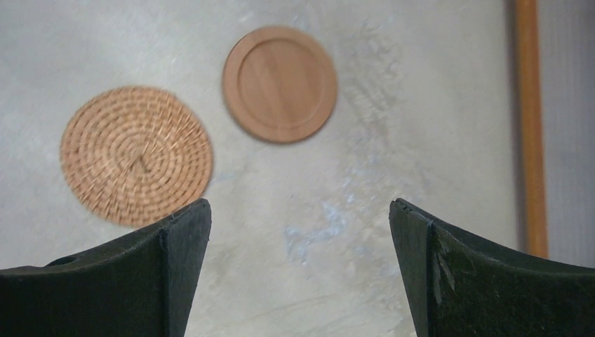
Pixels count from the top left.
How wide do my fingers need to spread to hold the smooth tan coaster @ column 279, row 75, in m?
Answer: Around 0.090 m across.
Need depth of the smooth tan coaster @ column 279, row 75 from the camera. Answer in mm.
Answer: It's 236 mm away.
